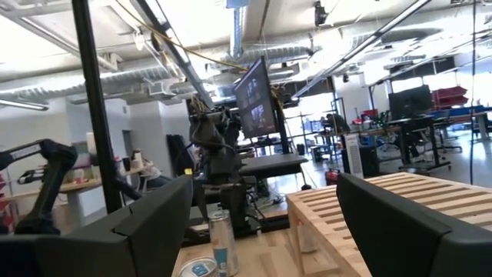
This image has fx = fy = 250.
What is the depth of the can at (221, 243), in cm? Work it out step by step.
Actual size ~ 4.9 cm
Opposite edges: (212, 245), (234, 241)
Apparent size = sqrt((234 - 212)**2 + (245 - 241)**2) = 22 px
Depth = focal length * actual size / apparent size = 250 * 4.9 / 22 = 55.7 cm
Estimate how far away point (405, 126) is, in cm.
430.7
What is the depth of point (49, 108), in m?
4.56
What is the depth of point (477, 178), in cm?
319.2
